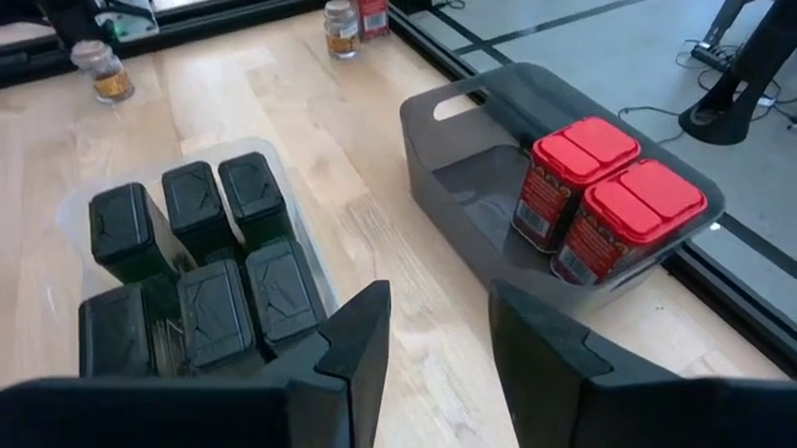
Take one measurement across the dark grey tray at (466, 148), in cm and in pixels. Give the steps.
True span ≈ 16.5 cm
Edges: (479, 279), (598, 105)
Apparent span = √((598 − 479)² + (279 − 105)²) = 211 px
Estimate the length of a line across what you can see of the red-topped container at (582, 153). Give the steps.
True span ≈ 10.1 cm
Edges: (517, 229), (609, 123)
Apparent span = √((609 − 517)² + (229 − 123)²) = 140 px
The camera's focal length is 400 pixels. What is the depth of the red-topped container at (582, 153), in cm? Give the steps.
Distance from the camera = focal length × true span ÷ apparent span = 400 × 10.1 ÷ 140 = 28.9 cm
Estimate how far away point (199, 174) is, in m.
0.258
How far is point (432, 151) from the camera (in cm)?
35.9
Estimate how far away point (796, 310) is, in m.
1.212
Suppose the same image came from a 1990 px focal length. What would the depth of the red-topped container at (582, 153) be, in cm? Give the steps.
Distance from the camera = focal length × true span ÷ apparent span = 1990 × 10.1 ÷ 140 = 143.6 cm
